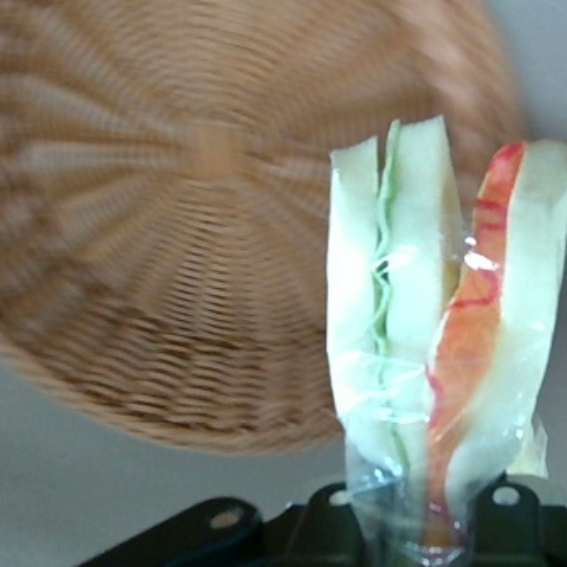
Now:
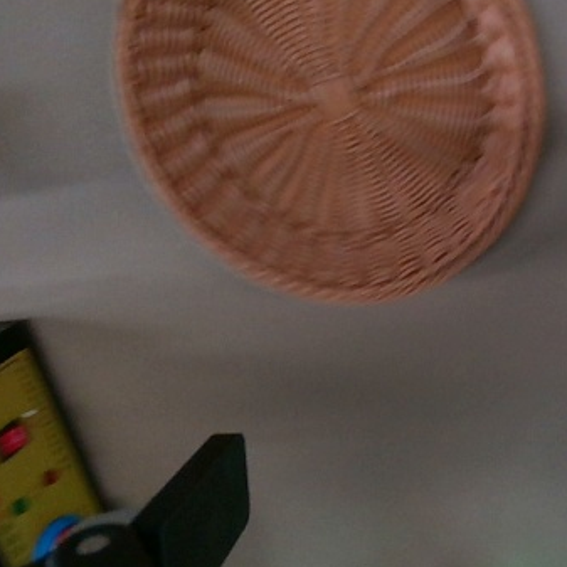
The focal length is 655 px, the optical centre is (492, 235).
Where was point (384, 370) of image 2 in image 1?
[155, 506]
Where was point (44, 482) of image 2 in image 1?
out of view
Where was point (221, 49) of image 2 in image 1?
[77, 18]
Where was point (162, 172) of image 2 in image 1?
out of view
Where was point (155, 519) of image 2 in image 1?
on the gripper
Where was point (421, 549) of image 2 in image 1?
out of view
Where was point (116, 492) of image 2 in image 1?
out of view
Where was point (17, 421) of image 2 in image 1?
out of view
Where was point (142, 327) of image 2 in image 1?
out of view
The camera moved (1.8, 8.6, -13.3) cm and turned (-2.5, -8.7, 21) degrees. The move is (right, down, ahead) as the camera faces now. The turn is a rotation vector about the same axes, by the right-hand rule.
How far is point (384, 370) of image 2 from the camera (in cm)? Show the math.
Same point in image 1: (155, 506)
Lens distortion: small
With the camera's turn undone = (155, 506) rotated by (2.5, 8.7, -21) degrees = (379, 539)
Disparity in y = 539 − 370 = 169 px
Pixels from centre = 539 − 235 = 304 px
Depth = (focal length × move down − pixels from centre × move ahead) ÷ disparity = (655 × 8.6 − 304 × (-13.3)) ÷ 169 = (5633 − (-4043.2)) ÷ 169 = 9676.2 ÷ 169 = 57.3 cm
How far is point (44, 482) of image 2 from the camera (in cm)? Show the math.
Same point in image 1: out of view, so can't triangulate
Estimated depth ≈ 58.1 cm
